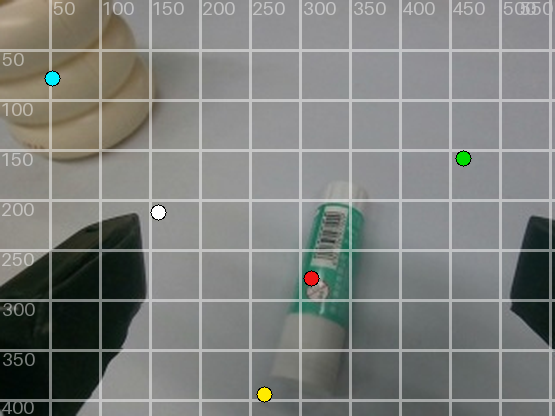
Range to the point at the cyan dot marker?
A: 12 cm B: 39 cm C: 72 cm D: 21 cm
D
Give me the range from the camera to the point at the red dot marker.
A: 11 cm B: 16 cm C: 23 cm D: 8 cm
B
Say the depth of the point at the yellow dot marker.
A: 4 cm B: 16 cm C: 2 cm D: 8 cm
B
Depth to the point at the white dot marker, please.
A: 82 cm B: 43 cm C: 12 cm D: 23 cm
D
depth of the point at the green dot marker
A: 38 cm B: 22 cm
B
